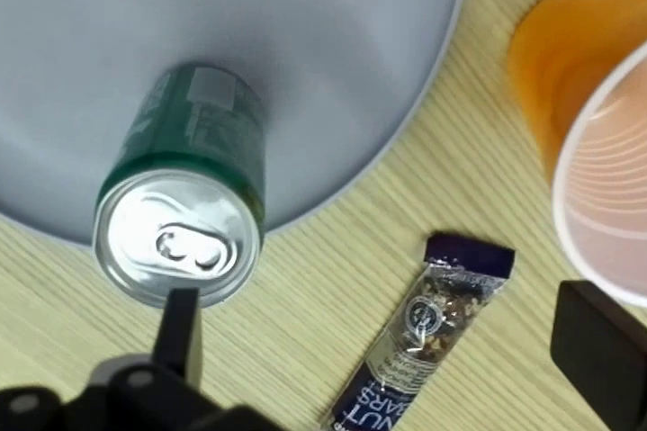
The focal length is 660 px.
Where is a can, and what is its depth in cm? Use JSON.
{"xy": [178, 233], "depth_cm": 20.8}
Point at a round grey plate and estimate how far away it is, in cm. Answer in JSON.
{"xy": [10, 26], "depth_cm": 28.1}
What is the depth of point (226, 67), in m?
0.284
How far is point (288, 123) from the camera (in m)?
0.294
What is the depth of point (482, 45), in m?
0.277
